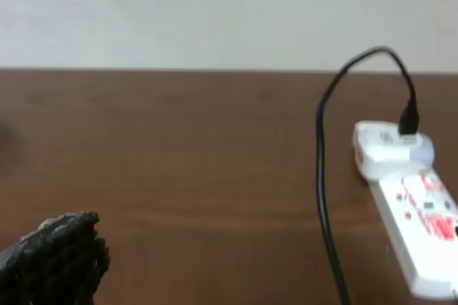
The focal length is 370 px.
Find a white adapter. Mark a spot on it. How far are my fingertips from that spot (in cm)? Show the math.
Where the fingertips would meet: at (269, 244), depth: about 9.5 cm
White adapter: at (419, 211), depth: about 31.2 cm
Ahead = object depth - fingertip depth = 31.2 - 9.5 = 21.7 cm
Right of the fingertips: about 12.6 cm
Down from the fingertips: about 5.3 cm
Distance = sqrt(ahead^2 + right^2 + down^2) = sqrt(21.7^2 + 12.6^2 + 5.3^2) = 25.6 cm
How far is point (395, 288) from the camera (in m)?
0.273
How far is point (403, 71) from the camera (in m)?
0.609
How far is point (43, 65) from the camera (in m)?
0.621
